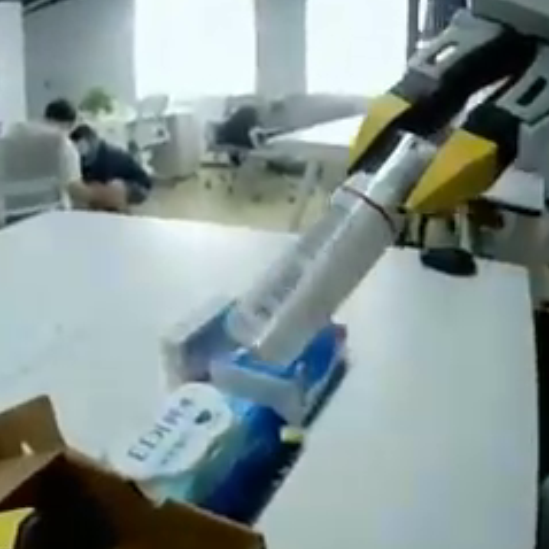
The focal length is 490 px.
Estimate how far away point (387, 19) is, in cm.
434.8
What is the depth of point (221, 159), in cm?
486.3
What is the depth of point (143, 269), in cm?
79.3
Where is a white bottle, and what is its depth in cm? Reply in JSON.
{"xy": [290, 302], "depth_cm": 19.8}
